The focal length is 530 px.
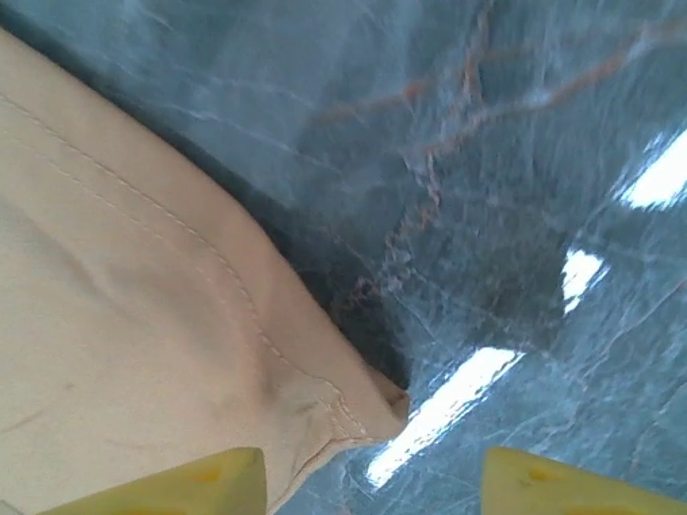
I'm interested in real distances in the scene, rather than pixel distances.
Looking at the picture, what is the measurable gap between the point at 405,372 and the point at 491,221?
39 millimetres

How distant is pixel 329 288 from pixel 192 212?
0.105 feet

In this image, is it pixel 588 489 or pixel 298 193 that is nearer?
pixel 588 489

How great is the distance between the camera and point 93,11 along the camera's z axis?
102 mm

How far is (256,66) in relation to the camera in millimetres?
100

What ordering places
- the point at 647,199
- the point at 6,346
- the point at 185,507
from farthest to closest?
the point at 6,346, the point at 647,199, the point at 185,507

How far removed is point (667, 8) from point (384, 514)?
0.410ft

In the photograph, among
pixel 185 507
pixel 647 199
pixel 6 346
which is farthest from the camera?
pixel 6 346

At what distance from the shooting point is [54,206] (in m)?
0.115

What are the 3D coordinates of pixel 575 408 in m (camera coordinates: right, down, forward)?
(0.051, 0.033, 0.113)

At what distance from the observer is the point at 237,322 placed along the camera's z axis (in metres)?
0.116

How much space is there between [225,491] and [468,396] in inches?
2.44

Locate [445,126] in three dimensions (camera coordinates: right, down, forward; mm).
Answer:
(19, -24, 97)

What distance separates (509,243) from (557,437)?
0.048m

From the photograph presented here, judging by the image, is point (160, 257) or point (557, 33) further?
point (160, 257)

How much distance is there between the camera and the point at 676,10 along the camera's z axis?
0.084m

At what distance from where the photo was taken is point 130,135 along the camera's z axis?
10.8 cm

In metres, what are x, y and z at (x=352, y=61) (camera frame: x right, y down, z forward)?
(0.002, -0.035, 0.097)

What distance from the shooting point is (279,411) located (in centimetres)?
12.1

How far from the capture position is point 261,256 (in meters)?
0.111

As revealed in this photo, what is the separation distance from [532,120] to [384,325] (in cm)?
5.1

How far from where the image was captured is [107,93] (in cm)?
10.7

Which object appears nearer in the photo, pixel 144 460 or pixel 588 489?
pixel 588 489
